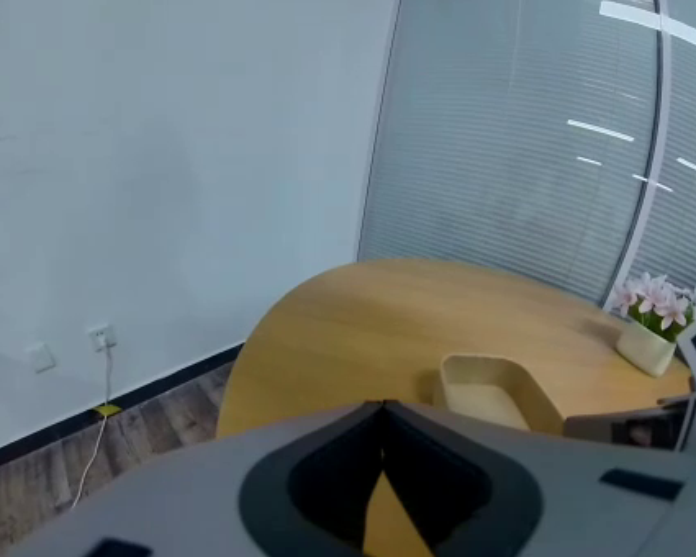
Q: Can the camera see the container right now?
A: Yes
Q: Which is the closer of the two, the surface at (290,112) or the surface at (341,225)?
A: The surface at (290,112)
